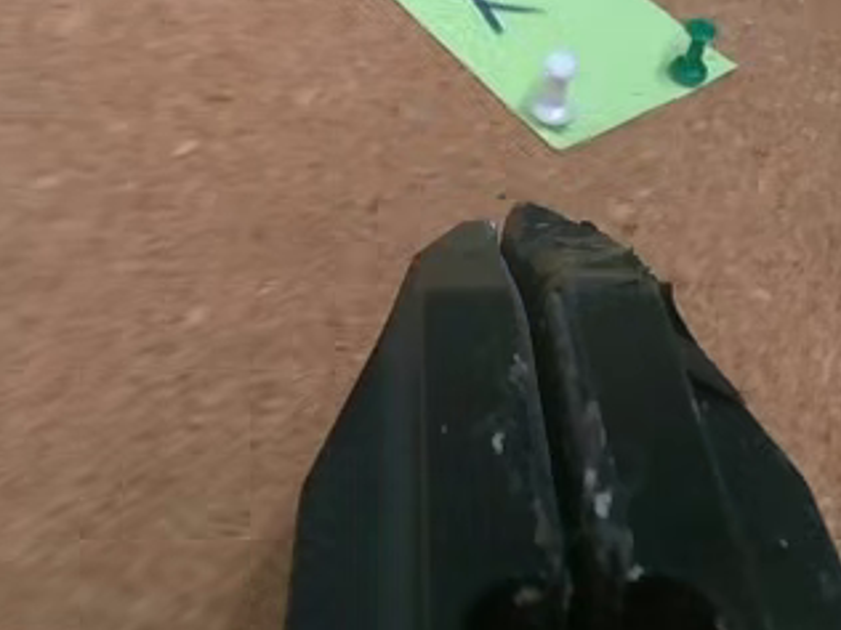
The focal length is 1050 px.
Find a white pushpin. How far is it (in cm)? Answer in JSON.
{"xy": [554, 110], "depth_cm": 19.7}
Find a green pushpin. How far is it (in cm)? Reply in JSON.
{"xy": [690, 70], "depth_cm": 21.0}
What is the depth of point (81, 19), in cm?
20.6
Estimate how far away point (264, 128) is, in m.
0.190
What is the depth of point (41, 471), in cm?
14.0
